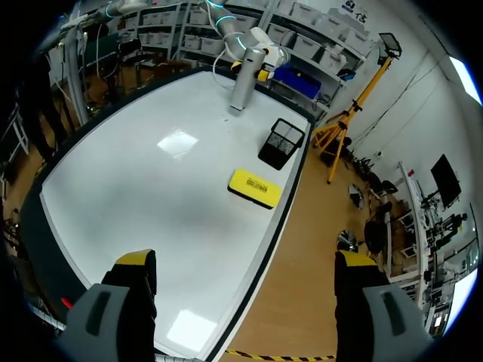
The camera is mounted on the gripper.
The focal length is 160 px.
the yellow eraser depth = 12.9 inches.
the yellow eraser real-world length = 4.3 inches.
